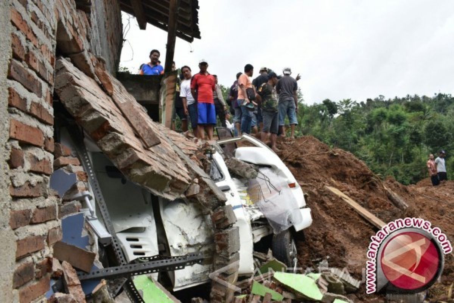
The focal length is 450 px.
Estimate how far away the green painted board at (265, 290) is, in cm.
536.3
